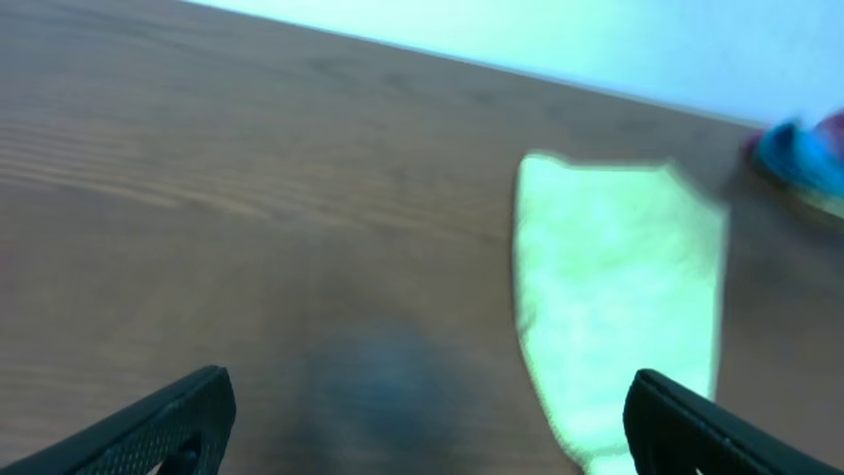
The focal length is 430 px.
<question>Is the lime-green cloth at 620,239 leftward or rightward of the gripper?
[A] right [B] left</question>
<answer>[A] right</answer>
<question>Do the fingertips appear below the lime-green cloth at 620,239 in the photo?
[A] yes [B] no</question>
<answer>[A] yes</answer>
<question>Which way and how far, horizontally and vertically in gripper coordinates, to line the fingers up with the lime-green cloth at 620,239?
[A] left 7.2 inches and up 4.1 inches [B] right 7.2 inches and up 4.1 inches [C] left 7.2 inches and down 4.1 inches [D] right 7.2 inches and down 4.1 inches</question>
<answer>[D] right 7.2 inches and down 4.1 inches</answer>
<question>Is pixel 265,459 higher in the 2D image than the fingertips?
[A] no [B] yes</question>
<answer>[A] no</answer>
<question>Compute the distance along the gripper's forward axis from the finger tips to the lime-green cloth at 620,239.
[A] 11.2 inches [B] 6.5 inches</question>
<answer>[A] 11.2 inches</answer>
